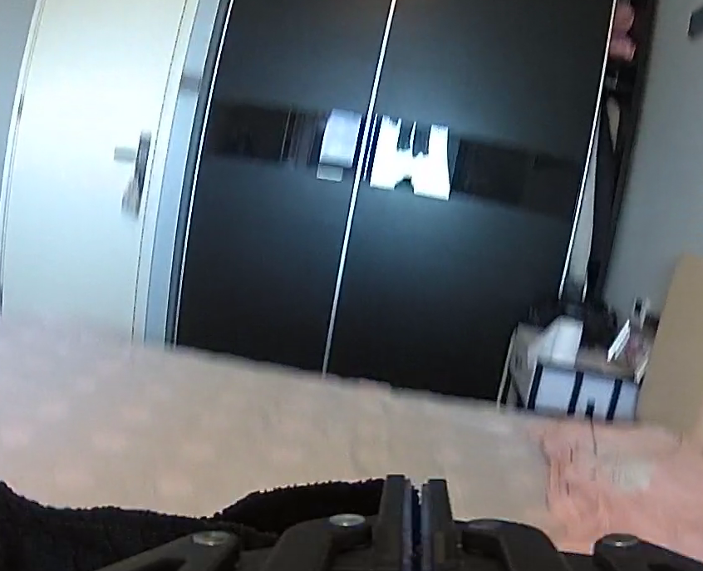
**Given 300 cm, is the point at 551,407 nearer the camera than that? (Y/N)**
Y.

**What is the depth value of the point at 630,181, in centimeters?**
~239.7 cm.

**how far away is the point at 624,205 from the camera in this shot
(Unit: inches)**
~95.5 in.

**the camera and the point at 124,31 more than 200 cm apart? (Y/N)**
Y.

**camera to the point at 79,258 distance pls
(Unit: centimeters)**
~266.8 cm.

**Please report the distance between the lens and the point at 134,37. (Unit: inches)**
~98.7 in.

